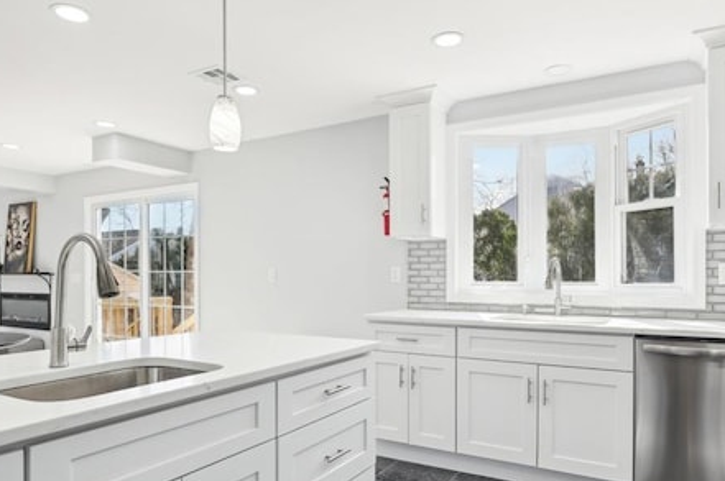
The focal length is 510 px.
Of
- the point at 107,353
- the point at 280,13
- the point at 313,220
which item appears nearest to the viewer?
the point at 107,353

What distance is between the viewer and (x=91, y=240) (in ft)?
4.89

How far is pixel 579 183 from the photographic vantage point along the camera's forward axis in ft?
11.2

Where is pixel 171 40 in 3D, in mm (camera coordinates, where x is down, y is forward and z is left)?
(-994, 2644, 949)

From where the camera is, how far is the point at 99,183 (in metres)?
5.77

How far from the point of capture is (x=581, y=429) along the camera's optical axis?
2.58 meters

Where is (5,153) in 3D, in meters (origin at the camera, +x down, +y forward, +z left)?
(-0.82, 5.04, 3.41)

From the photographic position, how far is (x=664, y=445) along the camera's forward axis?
2.38 m

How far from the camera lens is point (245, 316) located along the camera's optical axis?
459 centimetres

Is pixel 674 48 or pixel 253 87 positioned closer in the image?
pixel 674 48

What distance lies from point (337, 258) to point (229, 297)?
127cm

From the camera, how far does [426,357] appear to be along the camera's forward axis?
3046 millimetres

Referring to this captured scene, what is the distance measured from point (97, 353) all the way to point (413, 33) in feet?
6.51

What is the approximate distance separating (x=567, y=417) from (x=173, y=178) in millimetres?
4194

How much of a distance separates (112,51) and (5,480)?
2.44 meters

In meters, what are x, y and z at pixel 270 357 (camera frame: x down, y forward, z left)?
(0.38, 1.65, 0.30)

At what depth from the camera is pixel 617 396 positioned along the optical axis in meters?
2.51

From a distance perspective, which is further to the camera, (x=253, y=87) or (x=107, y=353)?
(x=253, y=87)

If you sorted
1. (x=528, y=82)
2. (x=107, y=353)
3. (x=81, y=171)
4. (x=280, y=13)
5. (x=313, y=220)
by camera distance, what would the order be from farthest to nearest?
(x=81, y=171), (x=313, y=220), (x=528, y=82), (x=280, y=13), (x=107, y=353)

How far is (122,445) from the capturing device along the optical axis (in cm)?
110

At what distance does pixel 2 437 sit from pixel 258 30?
2.14 metres

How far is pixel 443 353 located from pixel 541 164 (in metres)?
1.50

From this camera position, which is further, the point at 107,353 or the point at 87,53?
the point at 87,53
